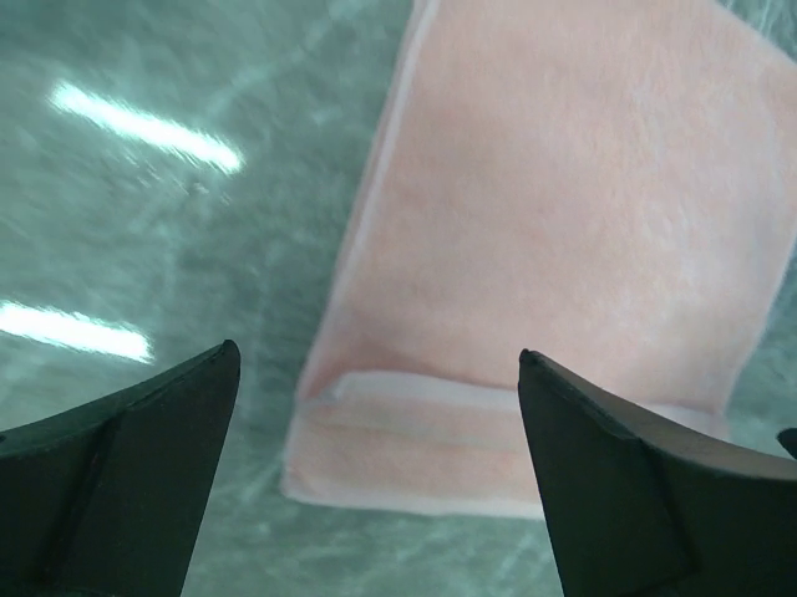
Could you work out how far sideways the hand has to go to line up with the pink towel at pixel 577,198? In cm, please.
Right 12.2 cm
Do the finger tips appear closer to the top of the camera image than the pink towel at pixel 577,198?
No
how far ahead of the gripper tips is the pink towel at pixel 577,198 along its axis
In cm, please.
17.5 cm
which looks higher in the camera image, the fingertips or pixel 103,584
The fingertips
